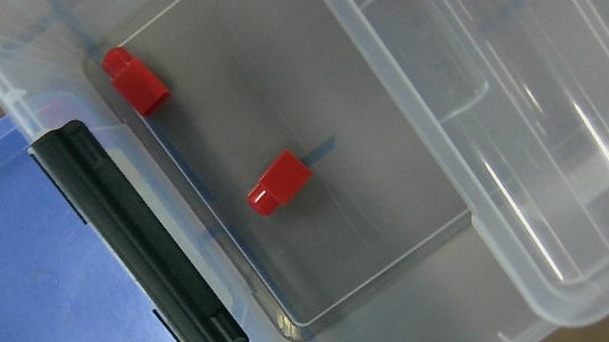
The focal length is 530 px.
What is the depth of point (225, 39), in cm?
46.8
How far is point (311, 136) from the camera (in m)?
0.480
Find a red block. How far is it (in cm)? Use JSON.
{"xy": [140, 86], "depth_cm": 43.8}
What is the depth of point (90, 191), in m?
0.312
